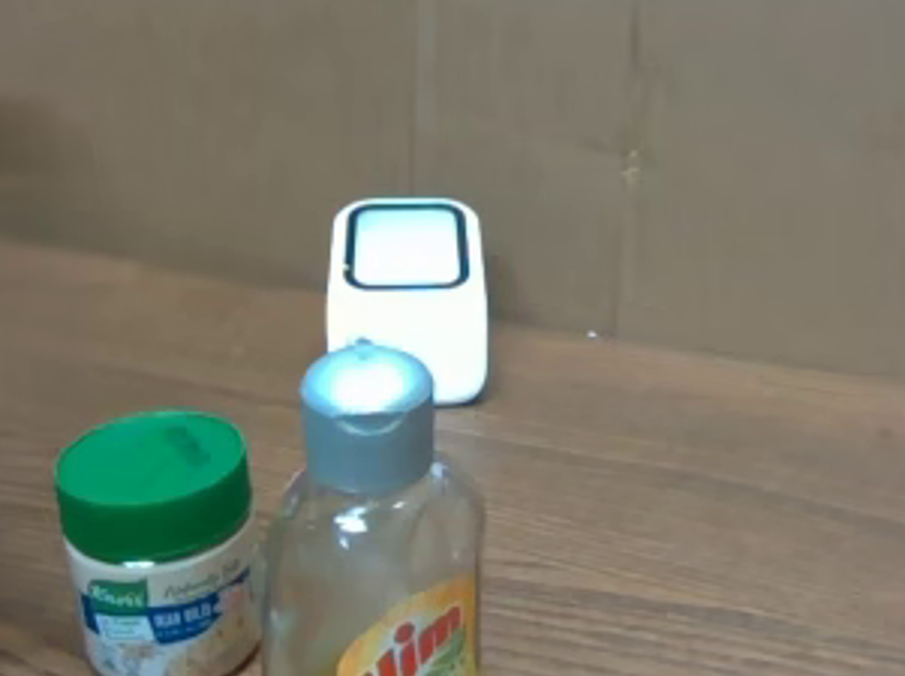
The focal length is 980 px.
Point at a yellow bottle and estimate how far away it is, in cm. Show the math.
Location: (371, 557)
Opposite edges: (266, 621), (476, 621)
Size in the image = 476 − 266 = 210 px
Physical size ≈ 5.3 cm
Distance = focal length × physical size / size in the image = 980 × 5.3 / 210 = 24.7 cm
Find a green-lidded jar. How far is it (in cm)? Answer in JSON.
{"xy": [151, 473], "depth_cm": 33.4}
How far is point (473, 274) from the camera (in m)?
0.564
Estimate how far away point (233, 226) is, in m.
0.754
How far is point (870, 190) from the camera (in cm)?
55.7
